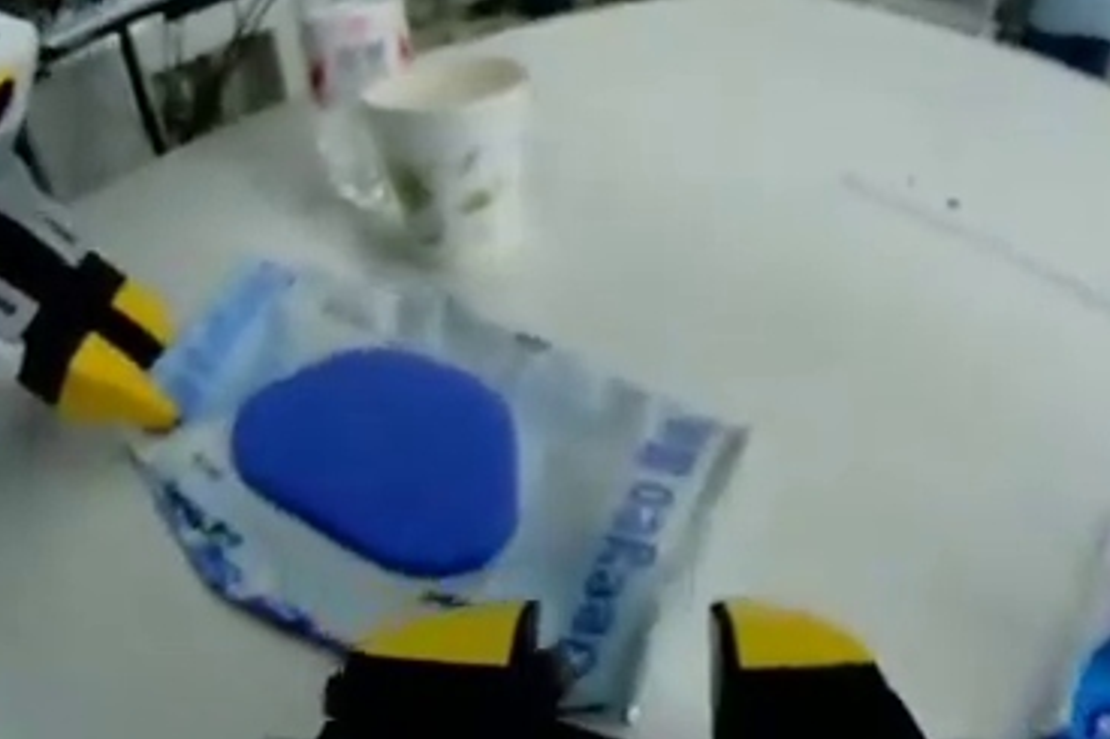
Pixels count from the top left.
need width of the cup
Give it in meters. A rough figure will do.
~0.06 m.

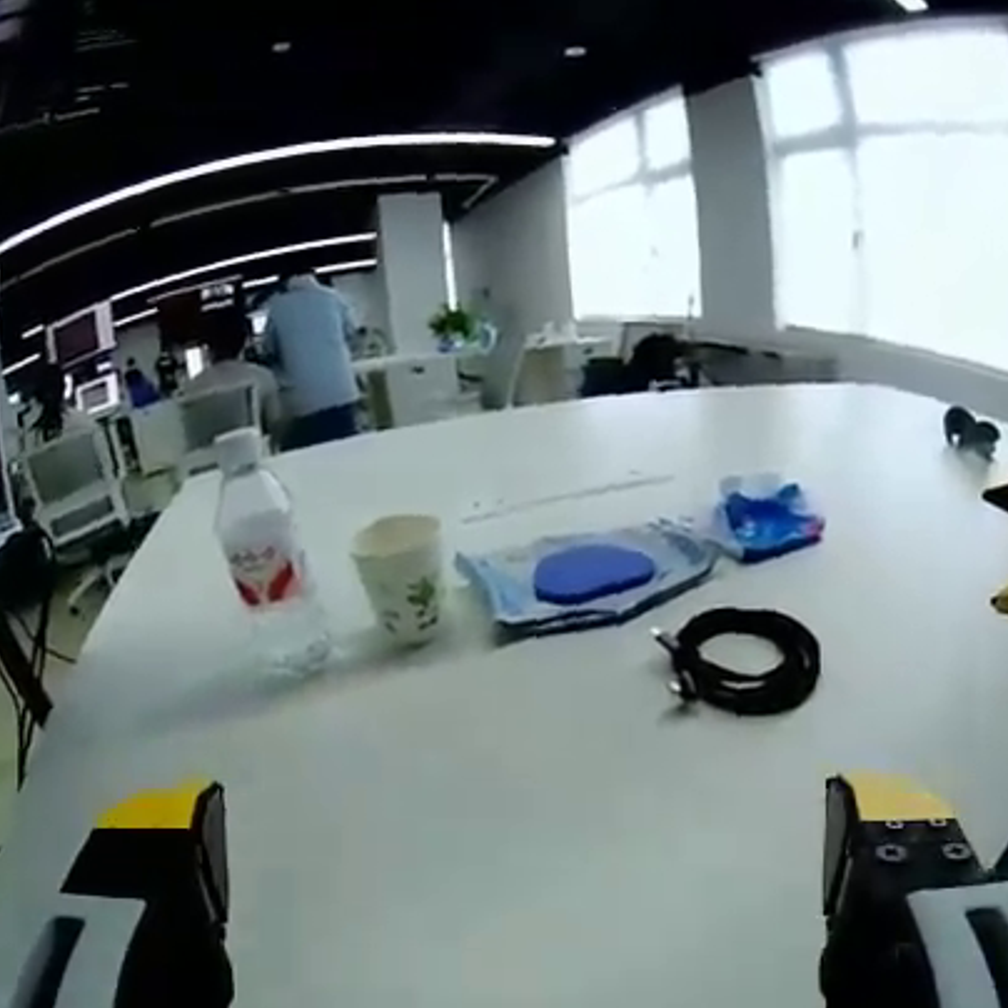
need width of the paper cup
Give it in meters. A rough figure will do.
~0.06 m.

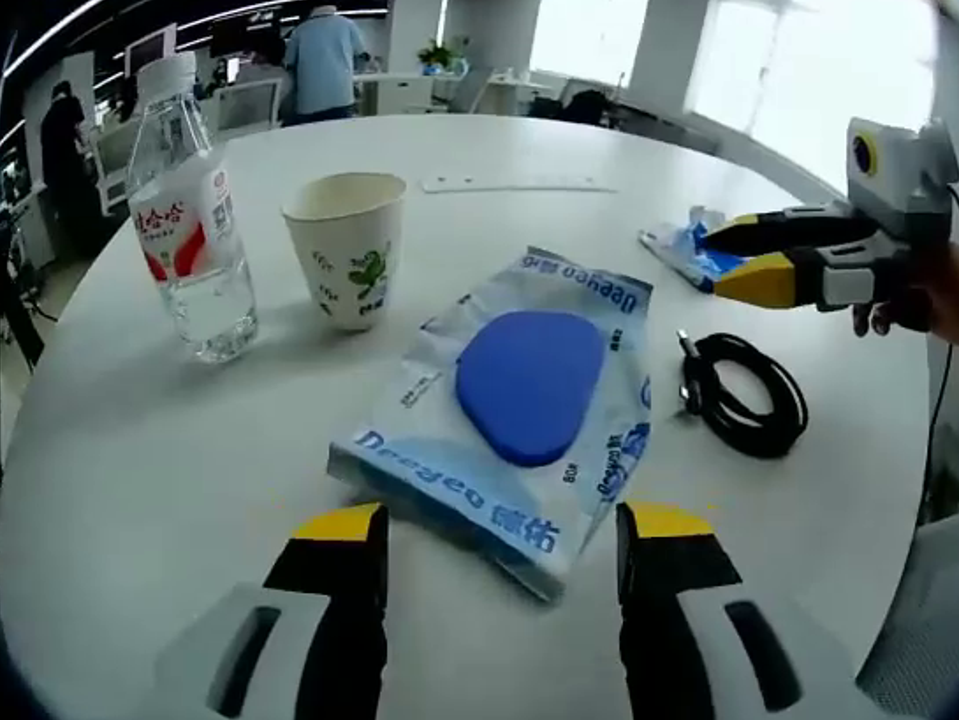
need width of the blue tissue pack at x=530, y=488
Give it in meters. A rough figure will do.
~0.13 m.

